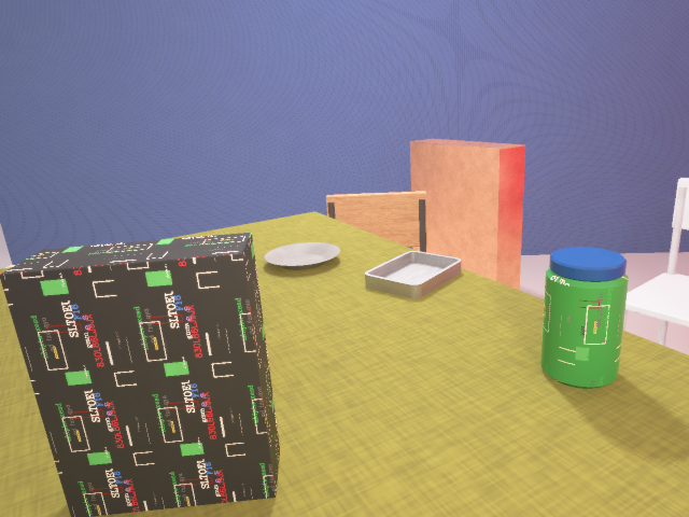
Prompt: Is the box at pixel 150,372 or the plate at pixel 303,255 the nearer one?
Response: the box

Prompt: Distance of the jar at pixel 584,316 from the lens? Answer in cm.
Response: approx. 50.4 cm

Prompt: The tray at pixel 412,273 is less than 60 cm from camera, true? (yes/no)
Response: no

